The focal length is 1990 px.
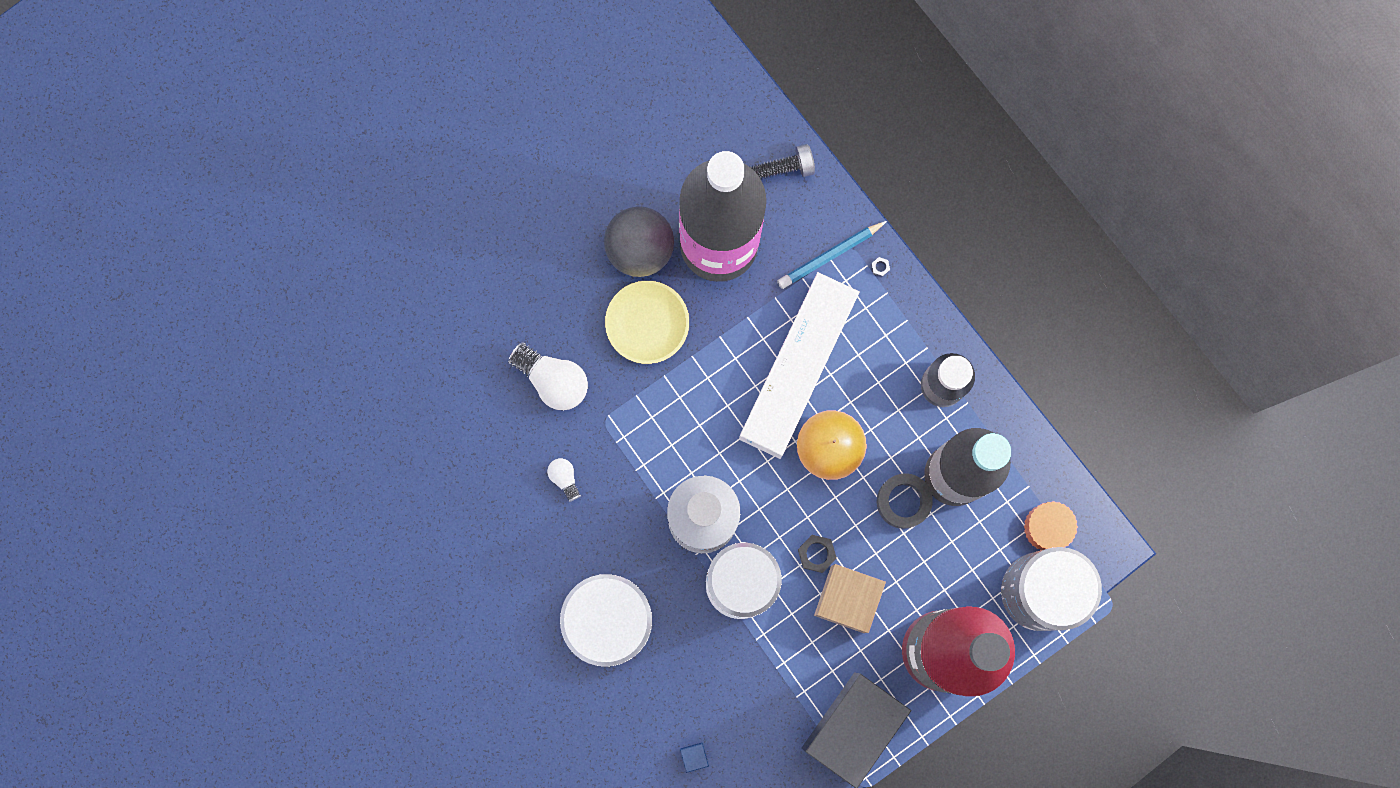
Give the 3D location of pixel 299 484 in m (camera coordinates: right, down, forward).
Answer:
(-0.381, 0.086, 1.891)

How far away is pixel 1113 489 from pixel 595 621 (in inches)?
37.14

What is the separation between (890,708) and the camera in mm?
1801

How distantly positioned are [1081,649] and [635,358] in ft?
2.960

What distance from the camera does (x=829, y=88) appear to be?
260.5cm

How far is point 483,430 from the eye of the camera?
189.9 centimetres

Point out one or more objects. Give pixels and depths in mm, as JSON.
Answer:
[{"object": "can", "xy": [606, 620], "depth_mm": 1842}]

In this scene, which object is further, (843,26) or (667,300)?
(843,26)

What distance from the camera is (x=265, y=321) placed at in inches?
75.19

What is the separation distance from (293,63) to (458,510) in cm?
46.8

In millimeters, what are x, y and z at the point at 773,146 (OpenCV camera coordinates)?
(72, -241, 1936)

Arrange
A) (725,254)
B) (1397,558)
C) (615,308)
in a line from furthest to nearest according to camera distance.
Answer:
(1397,558) → (615,308) → (725,254)

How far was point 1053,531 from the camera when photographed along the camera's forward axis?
186.4cm

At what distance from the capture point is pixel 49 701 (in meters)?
1.863

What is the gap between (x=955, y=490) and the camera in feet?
5.813

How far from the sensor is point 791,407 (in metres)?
1.866

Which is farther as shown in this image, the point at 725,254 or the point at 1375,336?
the point at 1375,336

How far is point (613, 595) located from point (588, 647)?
0.174 feet
